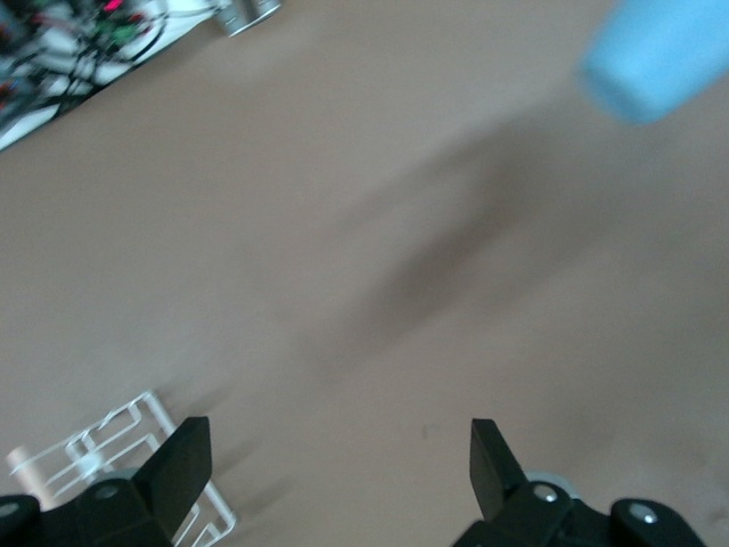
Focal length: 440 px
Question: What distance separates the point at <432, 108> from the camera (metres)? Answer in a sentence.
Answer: The point at <432, 108> appears at a camera distance of 0.656 m.

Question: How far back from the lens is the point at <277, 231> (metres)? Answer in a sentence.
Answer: In this image, the depth of the point at <277, 231> is roughly 0.643 m.

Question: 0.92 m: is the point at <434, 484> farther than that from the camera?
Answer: No.

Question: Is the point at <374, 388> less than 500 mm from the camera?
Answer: No.

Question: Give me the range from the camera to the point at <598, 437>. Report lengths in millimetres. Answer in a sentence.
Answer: In this image, the depth of the point at <598, 437> is roughly 650 mm.

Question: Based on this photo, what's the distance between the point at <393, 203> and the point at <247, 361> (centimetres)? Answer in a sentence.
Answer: From the point at <393, 203> to the point at <247, 361> it is 31.2 cm.

